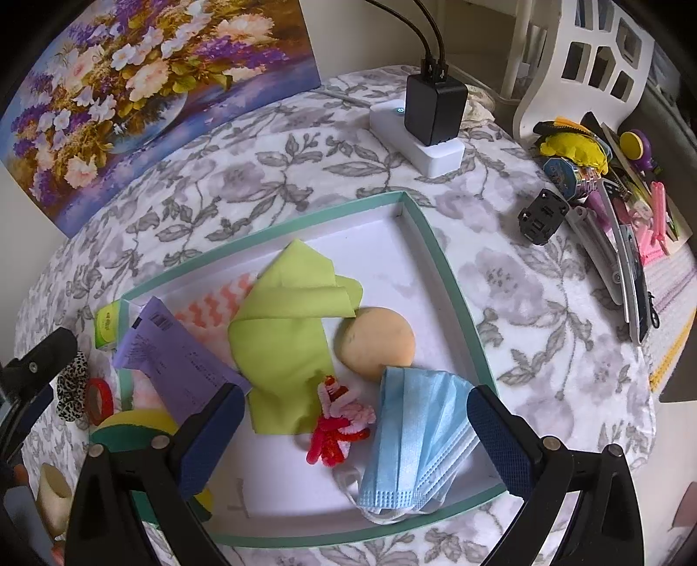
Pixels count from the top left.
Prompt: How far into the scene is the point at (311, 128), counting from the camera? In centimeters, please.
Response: about 27.6 centimeters

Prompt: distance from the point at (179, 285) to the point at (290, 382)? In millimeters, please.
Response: about 147 millimeters

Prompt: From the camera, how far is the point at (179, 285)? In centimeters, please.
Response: about 21.5 centimeters

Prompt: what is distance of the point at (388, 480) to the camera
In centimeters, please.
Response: about 12.5 centimeters

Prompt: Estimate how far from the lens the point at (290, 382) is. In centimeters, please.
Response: about 17.7 centimeters

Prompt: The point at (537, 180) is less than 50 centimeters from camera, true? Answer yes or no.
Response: yes

